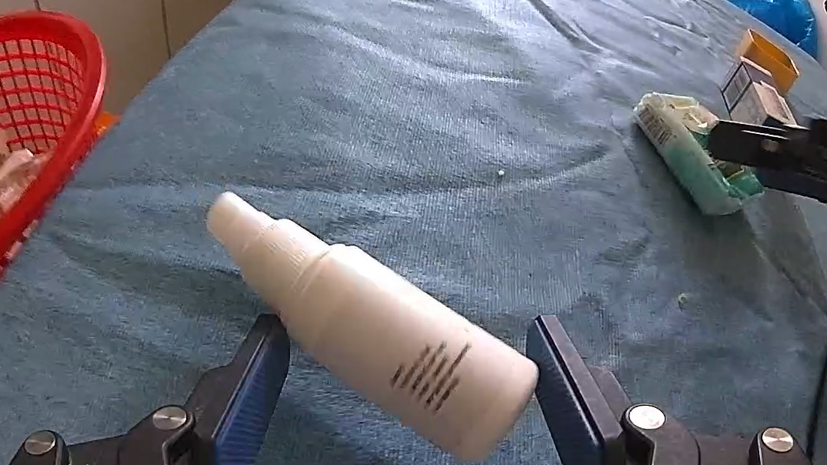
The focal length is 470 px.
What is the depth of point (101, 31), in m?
0.823
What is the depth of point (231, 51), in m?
0.206
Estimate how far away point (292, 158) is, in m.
0.174
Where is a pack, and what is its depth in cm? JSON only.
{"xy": [689, 151], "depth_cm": 21.1}
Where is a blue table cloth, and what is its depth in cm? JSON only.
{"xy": [412, 89], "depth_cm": 21.6}
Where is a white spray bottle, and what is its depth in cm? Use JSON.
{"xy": [381, 320], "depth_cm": 9.9}
